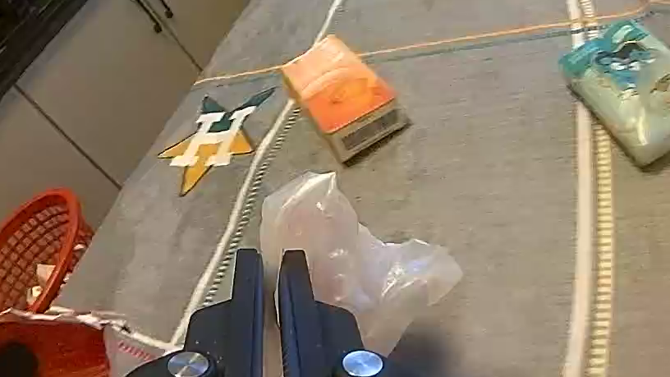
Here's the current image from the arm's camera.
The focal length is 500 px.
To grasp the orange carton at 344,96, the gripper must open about 49 mm.
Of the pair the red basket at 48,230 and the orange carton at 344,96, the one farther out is the red basket.
